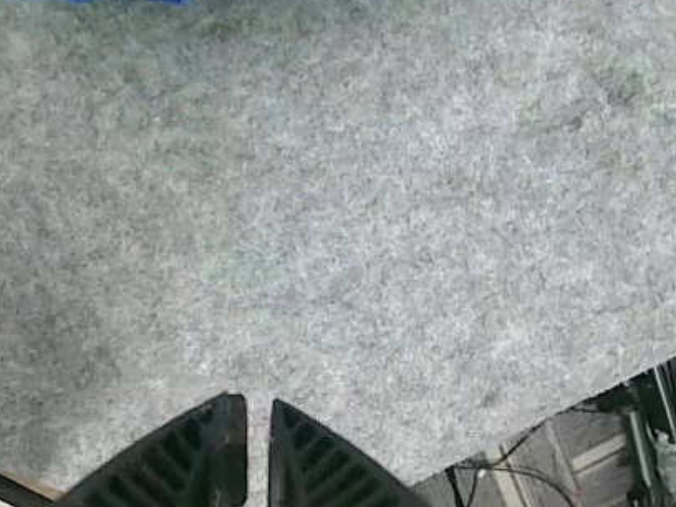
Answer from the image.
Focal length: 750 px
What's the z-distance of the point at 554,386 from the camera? Approx. 0.28m.
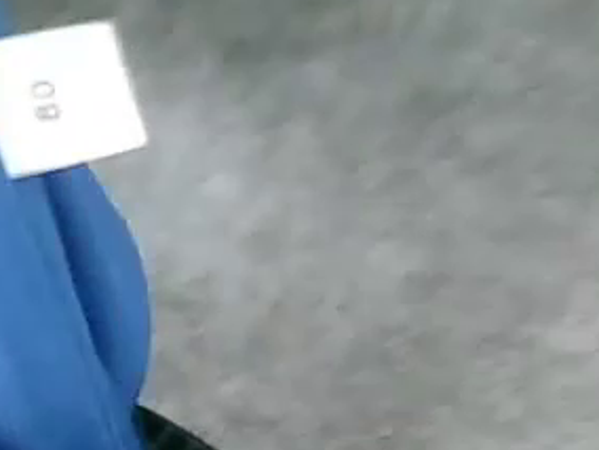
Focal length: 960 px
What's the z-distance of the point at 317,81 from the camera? Approx. 0.27m.
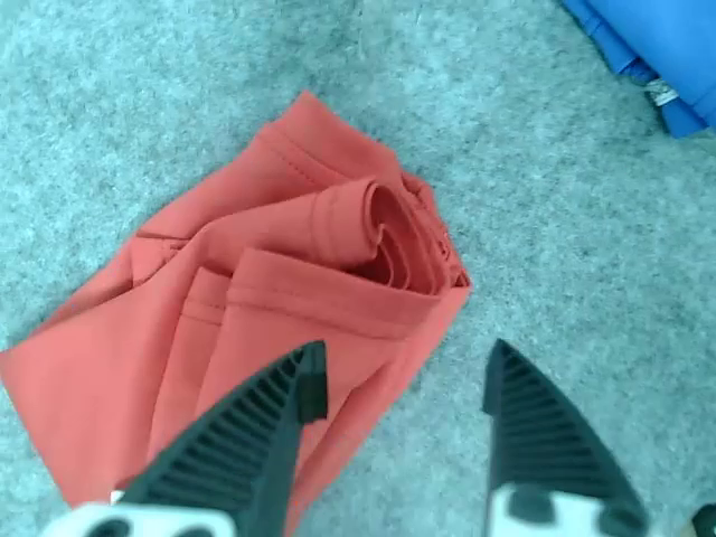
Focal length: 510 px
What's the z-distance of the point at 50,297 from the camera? Approx. 0.21m.
